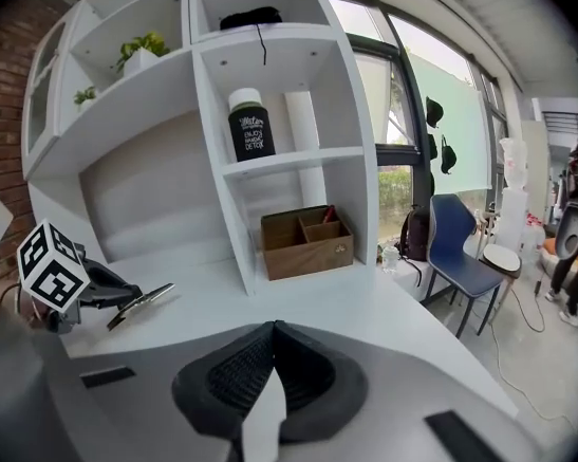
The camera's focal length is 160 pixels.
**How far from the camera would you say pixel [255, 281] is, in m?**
0.334 m

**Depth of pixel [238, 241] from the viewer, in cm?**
27.4 cm

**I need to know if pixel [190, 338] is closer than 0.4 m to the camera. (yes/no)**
yes

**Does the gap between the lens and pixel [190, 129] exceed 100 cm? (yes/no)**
no

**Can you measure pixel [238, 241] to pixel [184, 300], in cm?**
21.5 cm

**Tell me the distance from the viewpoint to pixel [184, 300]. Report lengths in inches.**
12.2 in

